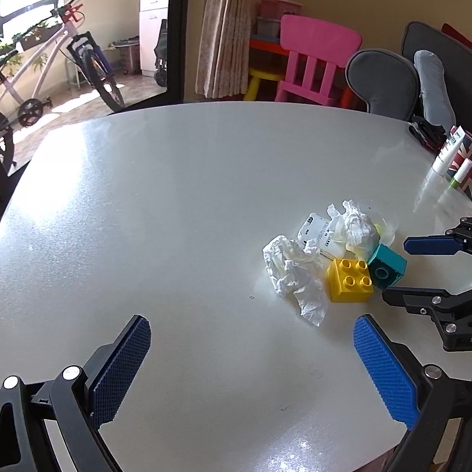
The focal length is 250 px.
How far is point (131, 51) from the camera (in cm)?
150.6
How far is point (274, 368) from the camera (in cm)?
16.3
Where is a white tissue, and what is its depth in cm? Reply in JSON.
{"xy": [352, 228], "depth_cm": 20.9}
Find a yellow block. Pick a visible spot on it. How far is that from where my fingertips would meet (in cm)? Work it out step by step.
Where the fingertips would meet: pixel (252, 316), depth ≈ 13.1 cm
Yellow block: pixel (348, 276), depth ≈ 18.8 cm
Ahead = object depth - fingertip depth = 18.8 - 13.1 = 5.7 cm
Right of the fingertips ≈ 7.5 cm
Down from the fingertips ≈ -1.4 cm
Distance = √(ahead² + right² + down²) = √(5.7² + 7.5² + (-1.4)²) = 9.5 cm
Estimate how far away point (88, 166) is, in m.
0.268
